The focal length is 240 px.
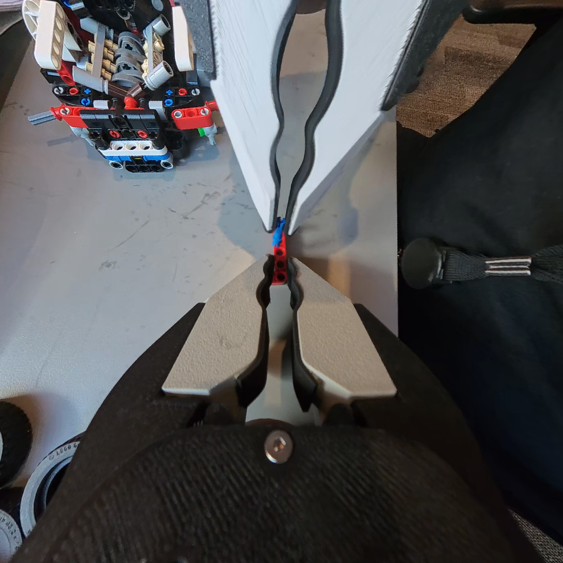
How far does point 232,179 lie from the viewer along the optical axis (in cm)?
16.7

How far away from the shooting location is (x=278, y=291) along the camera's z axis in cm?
15.0

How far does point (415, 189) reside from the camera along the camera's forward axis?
0.17 m

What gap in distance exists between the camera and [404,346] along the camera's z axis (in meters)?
0.08

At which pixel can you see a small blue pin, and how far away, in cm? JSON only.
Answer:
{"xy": [278, 236], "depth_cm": 13.7}

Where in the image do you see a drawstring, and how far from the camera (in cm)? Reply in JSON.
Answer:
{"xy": [456, 265], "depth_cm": 13.4}

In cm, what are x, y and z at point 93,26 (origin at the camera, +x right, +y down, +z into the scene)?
(-11.3, -15.3, 14.2)

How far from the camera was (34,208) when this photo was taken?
0.496 ft

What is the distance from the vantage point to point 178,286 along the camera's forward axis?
5.76 inches

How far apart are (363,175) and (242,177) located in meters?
0.09

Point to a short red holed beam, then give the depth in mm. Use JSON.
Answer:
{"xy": [281, 266], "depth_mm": 143}

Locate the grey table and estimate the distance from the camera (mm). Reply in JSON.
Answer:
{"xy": [122, 274], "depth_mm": 146}

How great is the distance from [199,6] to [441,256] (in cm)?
15.1

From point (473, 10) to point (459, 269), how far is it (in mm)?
346

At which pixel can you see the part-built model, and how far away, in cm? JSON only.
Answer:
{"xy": [122, 91], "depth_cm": 14.3}

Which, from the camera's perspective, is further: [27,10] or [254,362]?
[27,10]

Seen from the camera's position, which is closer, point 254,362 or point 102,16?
point 254,362

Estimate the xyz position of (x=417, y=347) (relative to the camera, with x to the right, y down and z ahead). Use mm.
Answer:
(96, 46, 166)

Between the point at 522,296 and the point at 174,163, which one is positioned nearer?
the point at 522,296

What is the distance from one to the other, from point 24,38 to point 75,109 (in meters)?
0.12

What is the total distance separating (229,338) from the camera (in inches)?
3.15

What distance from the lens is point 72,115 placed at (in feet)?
0.45
